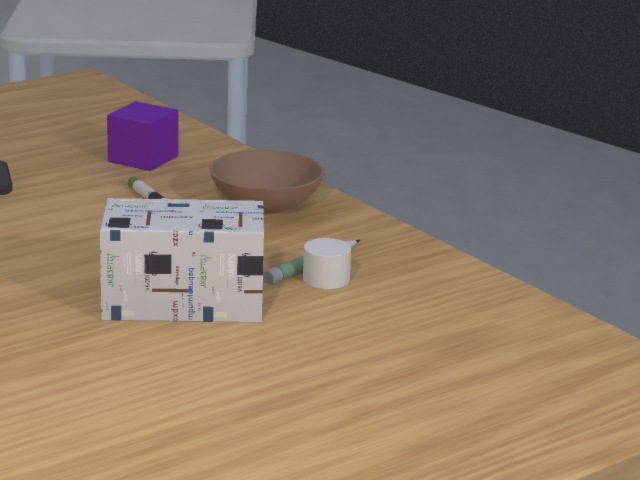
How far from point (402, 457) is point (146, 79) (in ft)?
10.60

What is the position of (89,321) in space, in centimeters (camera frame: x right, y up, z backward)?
(-17.3, -6.1, -127.2)

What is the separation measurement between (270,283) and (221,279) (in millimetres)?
87

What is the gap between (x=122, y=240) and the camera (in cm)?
124.9

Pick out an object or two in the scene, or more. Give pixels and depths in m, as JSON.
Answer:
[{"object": "bowl", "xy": [267, 176], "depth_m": 1.538}, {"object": "cylinder", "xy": [326, 263], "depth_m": 1.332}]

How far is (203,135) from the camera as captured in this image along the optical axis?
167.5 cm

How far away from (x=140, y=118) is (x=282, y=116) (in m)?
2.45

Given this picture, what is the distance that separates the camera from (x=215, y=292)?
4.160 feet

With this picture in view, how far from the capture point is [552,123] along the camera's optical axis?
157.59 inches

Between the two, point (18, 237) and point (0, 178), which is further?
point (0, 178)

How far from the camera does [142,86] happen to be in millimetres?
4190

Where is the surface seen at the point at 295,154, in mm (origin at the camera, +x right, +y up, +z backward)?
(-22, 78, -1535)

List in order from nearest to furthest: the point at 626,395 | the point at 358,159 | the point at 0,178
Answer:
the point at 626,395
the point at 0,178
the point at 358,159

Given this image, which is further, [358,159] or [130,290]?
[358,159]

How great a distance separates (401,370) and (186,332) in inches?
6.55

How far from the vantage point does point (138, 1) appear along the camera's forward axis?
3150 millimetres

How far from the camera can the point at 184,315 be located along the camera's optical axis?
1274mm

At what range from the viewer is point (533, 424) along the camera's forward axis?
1.15 meters
